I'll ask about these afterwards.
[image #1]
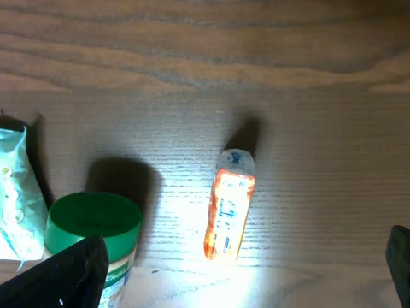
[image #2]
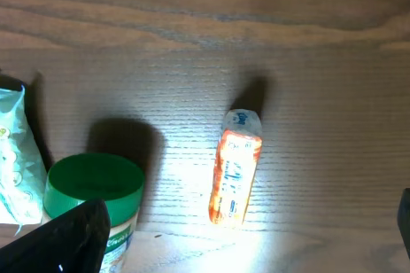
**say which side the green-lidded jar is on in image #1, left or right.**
left

